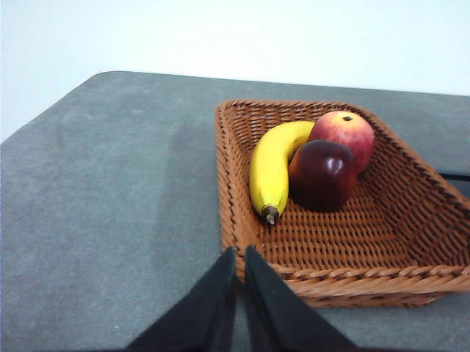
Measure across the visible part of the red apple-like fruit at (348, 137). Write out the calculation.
Real size ≈ 6.6 cm
Edge pixels: (319, 118), (371, 153)
Size in the image = √((371 − 319)² + (153 − 118)²) = 63 px
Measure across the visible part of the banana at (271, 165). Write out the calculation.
Real size ≈ 3.9 cm
Edge pixels: (251, 159), (287, 171)
Size in the image = √((287 − 251)² + (171 − 159)²) = 38 px
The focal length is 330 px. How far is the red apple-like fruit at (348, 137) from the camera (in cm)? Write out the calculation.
Distance from the camera = focal length × real size / size in the image = 330 × 6.6 / 63 = 34.6 cm
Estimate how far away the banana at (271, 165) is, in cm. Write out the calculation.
Distance from the camera = focal length × real size / size in the image = 330 × 3.9 / 38 = 33.9 cm
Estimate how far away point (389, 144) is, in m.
0.360
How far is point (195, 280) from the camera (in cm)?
26.2
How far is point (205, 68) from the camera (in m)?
0.714
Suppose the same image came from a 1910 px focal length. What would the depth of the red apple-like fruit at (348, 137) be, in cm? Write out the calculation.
Distance from the camera = focal length × real size / size in the image = 1910 × 6.6 / 63 = 200.1 cm
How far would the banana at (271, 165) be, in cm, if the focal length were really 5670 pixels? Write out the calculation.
Distance from the camera = focal length × real size / size in the image = 5670 × 3.9 / 38 = 581.9 cm
